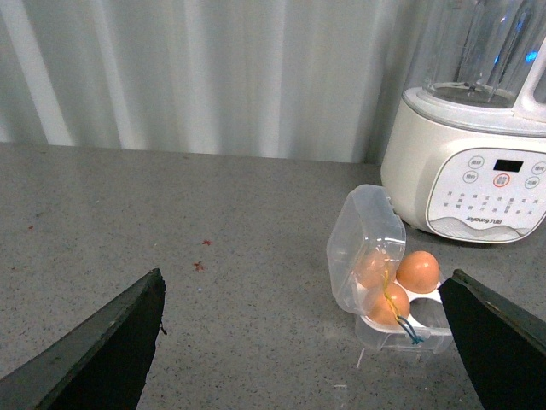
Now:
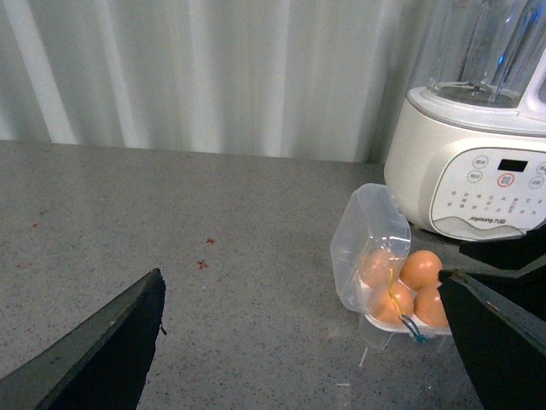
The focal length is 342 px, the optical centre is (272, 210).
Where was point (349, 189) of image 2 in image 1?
[346, 189]
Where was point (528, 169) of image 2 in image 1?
[524, 169]
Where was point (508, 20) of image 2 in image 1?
[502, 21]
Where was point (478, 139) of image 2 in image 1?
[473, 139]
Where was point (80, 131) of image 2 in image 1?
[77, 132]
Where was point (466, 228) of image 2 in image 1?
[462, 228]
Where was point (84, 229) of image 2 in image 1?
[80, 231]
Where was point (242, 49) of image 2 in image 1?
[239, 50]
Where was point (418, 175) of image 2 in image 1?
[414, 175]
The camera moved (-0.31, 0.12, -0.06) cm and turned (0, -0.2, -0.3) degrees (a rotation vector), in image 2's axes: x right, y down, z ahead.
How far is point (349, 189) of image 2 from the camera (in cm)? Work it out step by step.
Same point in image 1: (346, 189)
Lens distortion: small
With the camera's turn undone = (346, 189) rotated by (0, 0.2, 0.3) degrees = (347, 189)
Shift in x = 347 - 349 = -2 px, too small to triangulate
Depth ~ 61.4 cm
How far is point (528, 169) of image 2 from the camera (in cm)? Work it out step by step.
Same point in image 1: (524, 169)
Lens distortion: small
With the camera's turn undone = (524, 169) rotated by (0, 0.2, 0.3) degrees = (526, 170)
Shift in x = 526 - 528 = -2 px, too small to triangulate
Depth ~ 40.0 cm
